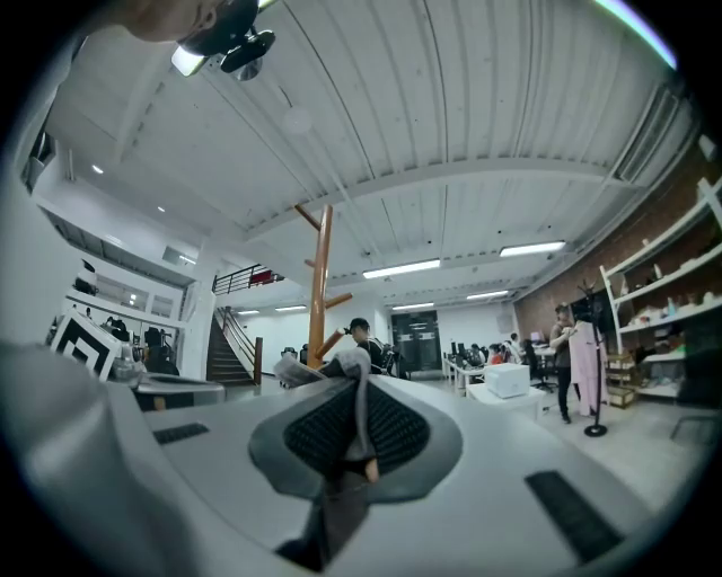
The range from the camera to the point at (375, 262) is 3.10 m.
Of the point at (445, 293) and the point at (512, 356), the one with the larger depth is the point at (445, 293).
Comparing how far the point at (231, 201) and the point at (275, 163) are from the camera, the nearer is the point at (275, 163).
